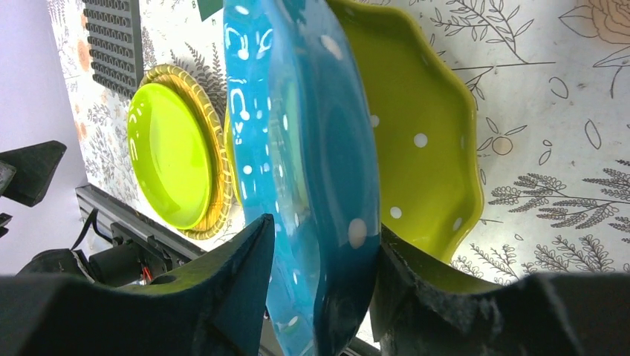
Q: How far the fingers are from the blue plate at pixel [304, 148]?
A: 2.3 in
